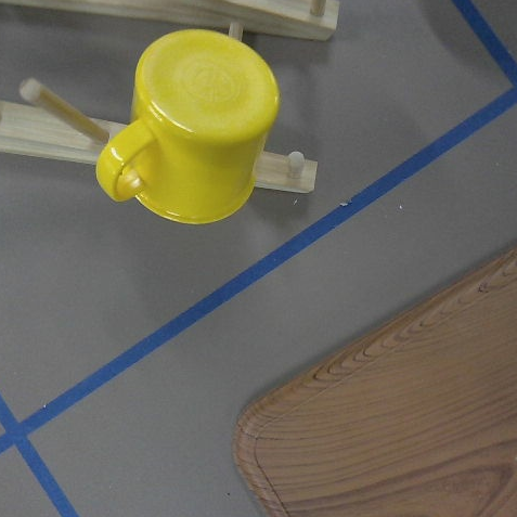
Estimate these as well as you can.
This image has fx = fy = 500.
Q: How wide must the gripper open to fit around the yellow cup (mm)? Leave out the unit.
A: 63
Q: Checking: how far is the yellow cup from my camera right now (mm)? Leave out the unit.
A: 221
Q: Work out how long the yellow cup is. Answer in mm. Leave out the unit.
A: 93
